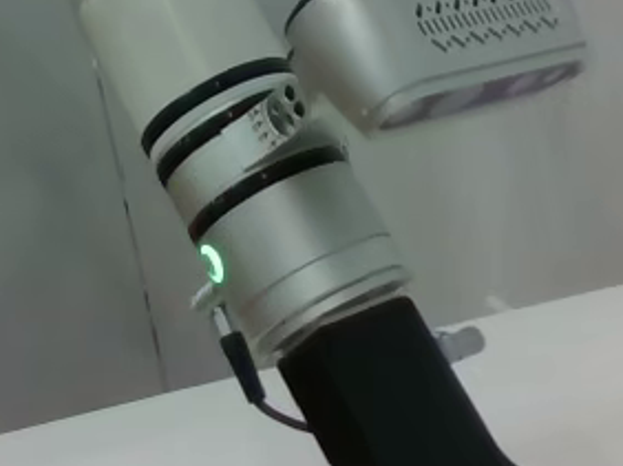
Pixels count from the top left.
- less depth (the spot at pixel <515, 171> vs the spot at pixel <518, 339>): The spot at pixel <518, 339>.
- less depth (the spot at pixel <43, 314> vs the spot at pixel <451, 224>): The spot at pixel <451, 224>.
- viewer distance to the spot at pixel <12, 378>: 2.12 meters.
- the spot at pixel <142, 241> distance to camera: 2.15 meters.
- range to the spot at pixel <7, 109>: 2.02 meters.
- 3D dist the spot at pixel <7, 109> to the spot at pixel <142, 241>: 0.31 meters.
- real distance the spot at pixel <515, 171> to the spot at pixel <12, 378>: 0.94 meters.
